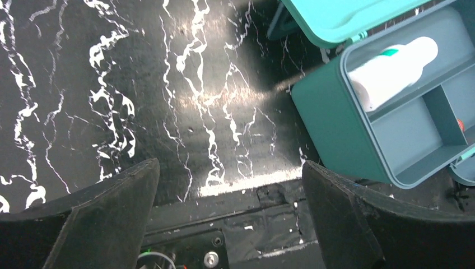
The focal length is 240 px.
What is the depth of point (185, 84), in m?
0.328
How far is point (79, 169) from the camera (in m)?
0.298
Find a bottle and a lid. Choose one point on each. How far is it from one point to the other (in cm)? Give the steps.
Bottle: pixel (391, 71), depth ≈ 26.3 cm
Lid: pixel (332, 21), depth ≈ 27.0 cm
Gap across the image ≈ 8.5 cm
Depth gap = 27.0 − 26.3 = 0.7 cm
Straight-line distance = √(gap across the image² + depth gap²) = √(8.5² + 0.7²) = 8.5 cm
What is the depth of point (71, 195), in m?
0.089
